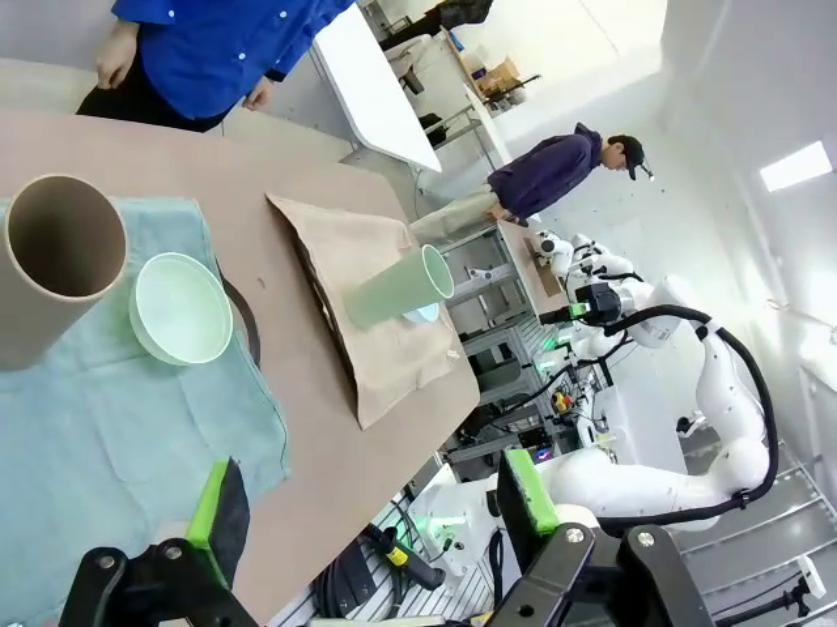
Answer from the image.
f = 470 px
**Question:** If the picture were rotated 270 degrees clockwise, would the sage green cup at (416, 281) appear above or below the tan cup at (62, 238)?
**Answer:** above

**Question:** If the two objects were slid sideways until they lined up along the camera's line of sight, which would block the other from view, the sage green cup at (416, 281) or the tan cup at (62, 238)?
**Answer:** the tan cup

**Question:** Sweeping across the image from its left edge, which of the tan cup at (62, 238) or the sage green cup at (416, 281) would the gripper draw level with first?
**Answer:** the tan cup

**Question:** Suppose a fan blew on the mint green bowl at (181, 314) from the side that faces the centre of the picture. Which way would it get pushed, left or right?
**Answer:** left

